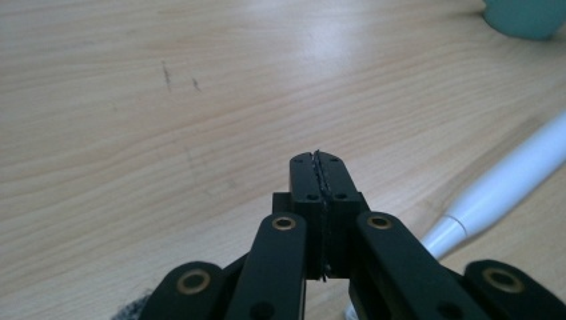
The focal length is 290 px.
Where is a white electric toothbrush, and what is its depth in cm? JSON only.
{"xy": [506, 186], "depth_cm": 17.5}
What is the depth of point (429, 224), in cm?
17.9
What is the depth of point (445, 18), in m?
0.313
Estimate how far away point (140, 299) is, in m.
0.149
